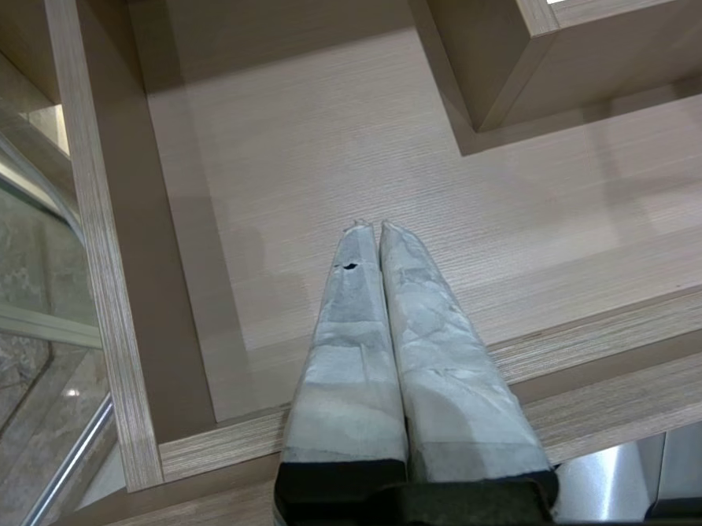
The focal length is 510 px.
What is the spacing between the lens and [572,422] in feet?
0.578

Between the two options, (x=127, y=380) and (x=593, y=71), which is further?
(x=593, y=71)

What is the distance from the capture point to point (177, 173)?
39.3 cm

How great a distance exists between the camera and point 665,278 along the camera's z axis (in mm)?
389

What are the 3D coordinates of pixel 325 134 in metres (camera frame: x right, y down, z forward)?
(-0.022, -0.104, 0.406)

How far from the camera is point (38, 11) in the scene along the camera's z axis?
369 millimetres

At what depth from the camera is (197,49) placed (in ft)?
1.376

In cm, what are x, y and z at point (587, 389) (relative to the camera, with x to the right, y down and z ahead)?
(9.3, 5.0, 20.2)

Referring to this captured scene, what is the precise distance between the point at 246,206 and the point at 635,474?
34.7 centimetres

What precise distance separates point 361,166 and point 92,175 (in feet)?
0.665

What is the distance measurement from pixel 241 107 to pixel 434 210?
178mm

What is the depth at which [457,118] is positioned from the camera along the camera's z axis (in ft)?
1.355

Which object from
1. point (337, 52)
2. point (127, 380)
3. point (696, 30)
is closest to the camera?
point (127, 380)

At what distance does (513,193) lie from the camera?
401mm

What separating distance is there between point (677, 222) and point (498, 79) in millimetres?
187

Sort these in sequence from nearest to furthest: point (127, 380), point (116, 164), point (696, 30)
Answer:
point (127, 380), point (116, 164), point (696, 30)

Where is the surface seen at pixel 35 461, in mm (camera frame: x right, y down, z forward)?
(-353, 222, 544)

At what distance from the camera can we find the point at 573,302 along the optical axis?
0.382 m

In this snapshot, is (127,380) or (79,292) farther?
(79,292)

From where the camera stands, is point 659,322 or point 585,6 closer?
point 659,322

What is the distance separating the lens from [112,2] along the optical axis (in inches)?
14.55

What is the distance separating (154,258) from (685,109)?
0.430 meters

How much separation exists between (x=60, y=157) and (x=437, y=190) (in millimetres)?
349
